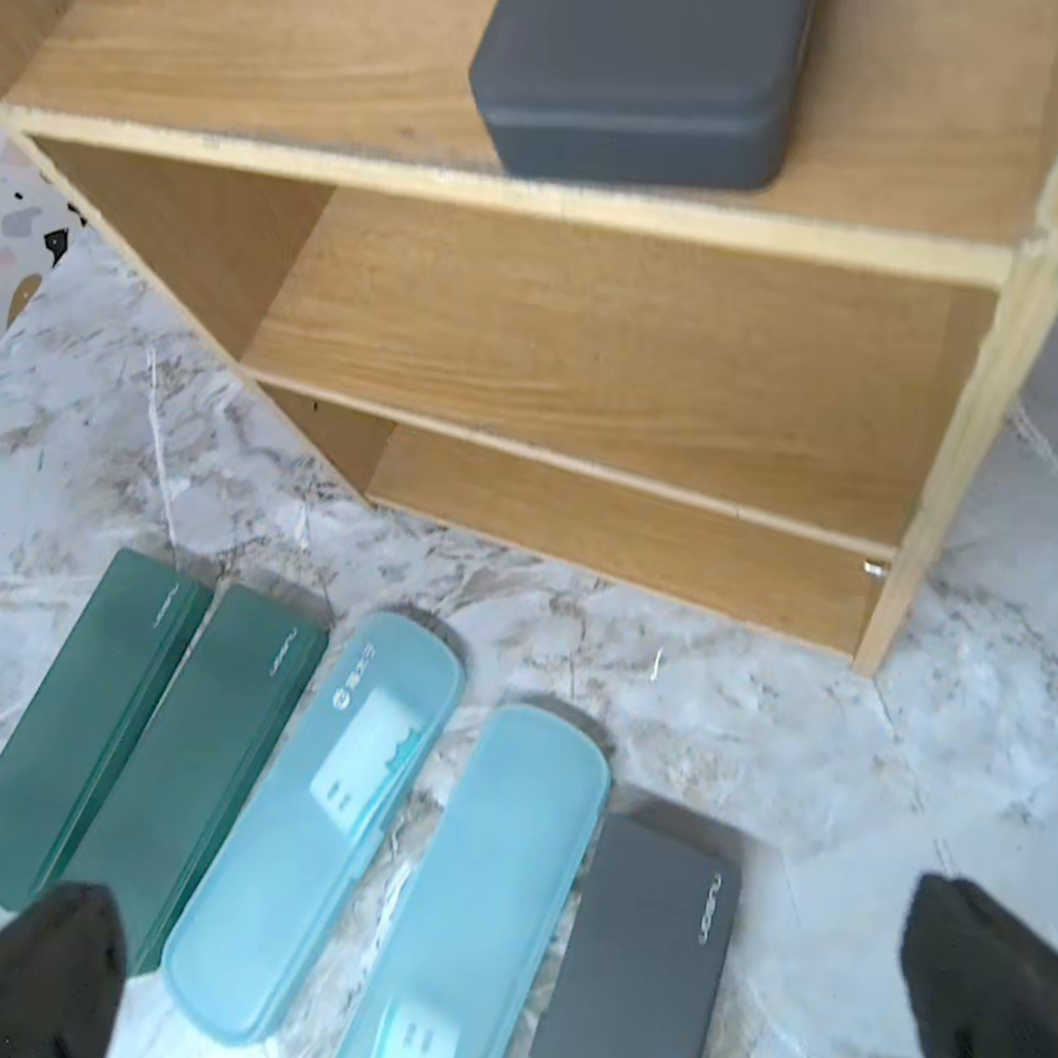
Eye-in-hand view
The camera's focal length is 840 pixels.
need width of the light blue case near (250, 935) around 7.6 centimeters
